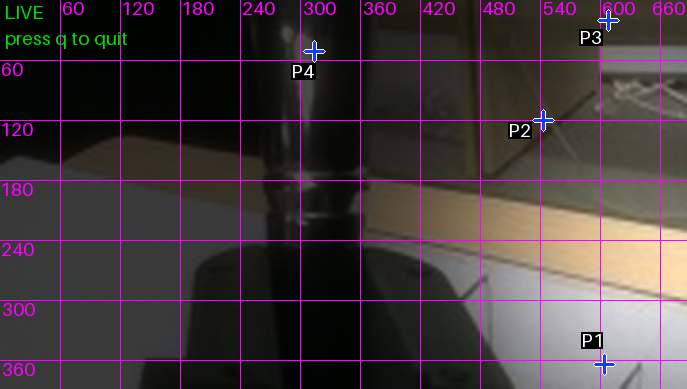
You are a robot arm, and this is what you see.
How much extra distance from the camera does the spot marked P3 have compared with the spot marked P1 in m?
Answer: About 1.47 m.
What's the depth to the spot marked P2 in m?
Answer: About 2.07 m.
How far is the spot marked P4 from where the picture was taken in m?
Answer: 0.09 m from the camera.
